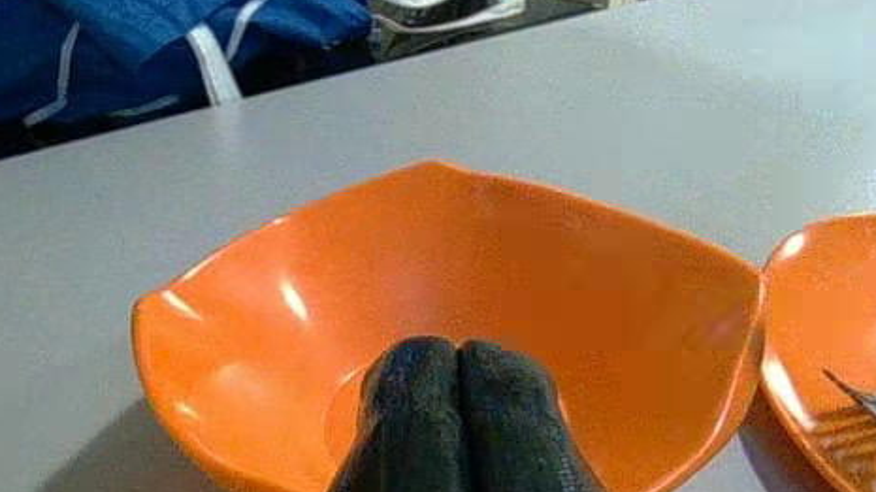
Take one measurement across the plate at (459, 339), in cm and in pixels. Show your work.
Real size ≈ 20.0 cm
Edges: (137, 352), (760, 328)
Size in pixels = √((760 − 137)² + (352 − 328)²) = 623 px
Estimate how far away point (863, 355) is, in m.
0.281
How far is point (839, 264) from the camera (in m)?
0.323
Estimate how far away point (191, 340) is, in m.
0.270
